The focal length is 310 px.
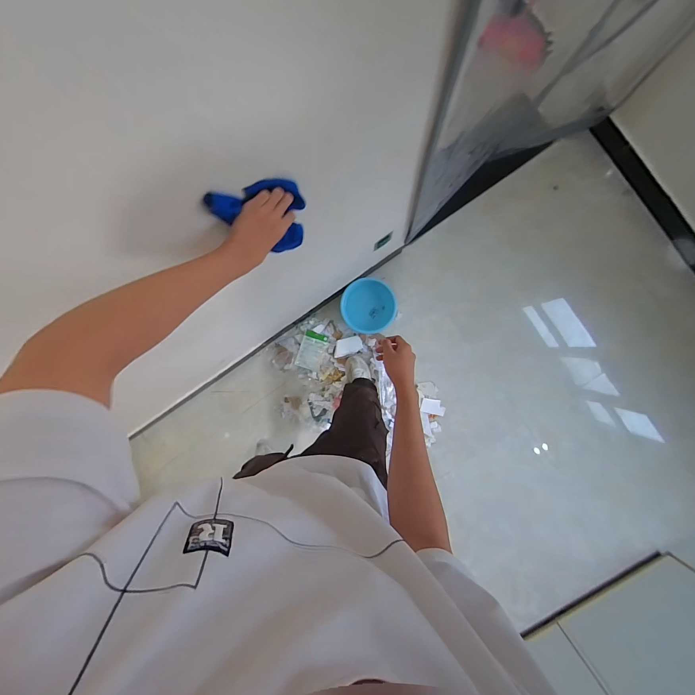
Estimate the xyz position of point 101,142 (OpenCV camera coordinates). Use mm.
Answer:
(-268, -223, 335)

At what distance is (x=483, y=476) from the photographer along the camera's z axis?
1635mm

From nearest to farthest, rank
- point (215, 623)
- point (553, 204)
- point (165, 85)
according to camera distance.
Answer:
1. point (215, 623)
2. point (165, 85)
3. point (553, 204)

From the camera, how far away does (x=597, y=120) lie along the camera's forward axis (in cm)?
138.7

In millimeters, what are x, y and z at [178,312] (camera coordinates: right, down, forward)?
(-207, -43, 378)

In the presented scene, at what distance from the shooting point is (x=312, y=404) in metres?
1.47

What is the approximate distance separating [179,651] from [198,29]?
1.991ft

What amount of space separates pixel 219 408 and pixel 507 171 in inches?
70.91

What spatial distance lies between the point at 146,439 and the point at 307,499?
142.2 cm

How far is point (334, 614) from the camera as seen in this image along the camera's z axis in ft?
0.71

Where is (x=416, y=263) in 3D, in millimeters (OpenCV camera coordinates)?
(326, -393, 1448)

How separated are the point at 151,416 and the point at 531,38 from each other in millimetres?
2237

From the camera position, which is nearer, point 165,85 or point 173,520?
point 173,520

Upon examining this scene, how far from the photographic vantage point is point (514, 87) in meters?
1.26

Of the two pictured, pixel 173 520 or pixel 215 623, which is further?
pixel 173 520

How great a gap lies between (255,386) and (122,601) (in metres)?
1.35

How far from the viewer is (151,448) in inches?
58.20

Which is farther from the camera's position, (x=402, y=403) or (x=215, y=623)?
(x=402, y=403)

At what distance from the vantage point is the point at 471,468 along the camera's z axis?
1685mm

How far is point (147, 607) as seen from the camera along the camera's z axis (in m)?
0.19

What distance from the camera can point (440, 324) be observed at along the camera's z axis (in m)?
1.42

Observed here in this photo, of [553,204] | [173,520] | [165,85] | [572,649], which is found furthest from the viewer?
[553,204]

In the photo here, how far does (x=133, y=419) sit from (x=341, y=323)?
1.04 metres
